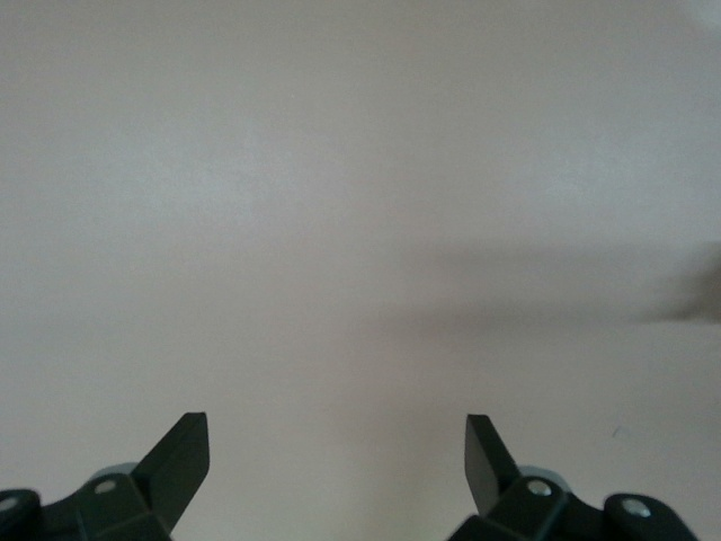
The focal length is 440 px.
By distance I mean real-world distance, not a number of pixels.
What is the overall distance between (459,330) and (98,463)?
0.578 m

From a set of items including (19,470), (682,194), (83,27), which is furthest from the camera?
(19,470)

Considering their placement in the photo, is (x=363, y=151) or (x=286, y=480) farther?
(x=286, y=480)

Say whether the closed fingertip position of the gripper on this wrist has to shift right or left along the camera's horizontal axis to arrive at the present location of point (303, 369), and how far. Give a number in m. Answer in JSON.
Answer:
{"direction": "left", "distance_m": 0.078}

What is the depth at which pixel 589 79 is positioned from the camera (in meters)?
0.582

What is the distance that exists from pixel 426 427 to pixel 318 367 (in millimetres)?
186

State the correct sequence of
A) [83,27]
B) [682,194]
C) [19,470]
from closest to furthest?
[83,27]
[682,194]
[19,470]

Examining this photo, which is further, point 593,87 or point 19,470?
point 19,470

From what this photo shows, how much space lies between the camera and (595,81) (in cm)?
58.3

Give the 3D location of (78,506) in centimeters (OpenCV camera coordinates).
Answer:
(-6.8, 5.5, 10.3)

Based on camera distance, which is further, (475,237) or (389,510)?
(389,510)

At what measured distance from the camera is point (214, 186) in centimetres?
59.5

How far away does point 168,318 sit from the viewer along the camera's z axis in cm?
62.2

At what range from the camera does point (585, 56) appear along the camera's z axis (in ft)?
1.895

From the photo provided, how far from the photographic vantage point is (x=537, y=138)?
593 mm

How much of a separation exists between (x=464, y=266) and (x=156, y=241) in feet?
1.422

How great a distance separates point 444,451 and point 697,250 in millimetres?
469

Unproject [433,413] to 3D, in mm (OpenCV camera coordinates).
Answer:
(103, 205, 650)

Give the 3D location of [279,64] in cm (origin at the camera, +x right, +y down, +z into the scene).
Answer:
(-11.1, -27.8, 57.3)

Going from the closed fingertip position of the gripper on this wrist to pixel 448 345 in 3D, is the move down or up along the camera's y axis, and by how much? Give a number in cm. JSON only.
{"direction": "down", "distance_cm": 4.0}

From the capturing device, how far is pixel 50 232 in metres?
0.601

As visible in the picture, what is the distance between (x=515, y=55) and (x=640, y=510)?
0.609 meters

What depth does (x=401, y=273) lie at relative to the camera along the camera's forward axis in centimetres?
61.8

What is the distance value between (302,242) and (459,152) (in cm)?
24.8

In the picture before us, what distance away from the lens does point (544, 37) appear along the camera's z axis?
573 millimetres

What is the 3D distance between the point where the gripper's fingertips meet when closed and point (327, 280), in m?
0.458

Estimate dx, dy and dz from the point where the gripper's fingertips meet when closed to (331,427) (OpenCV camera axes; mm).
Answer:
(-38, 165, 487)
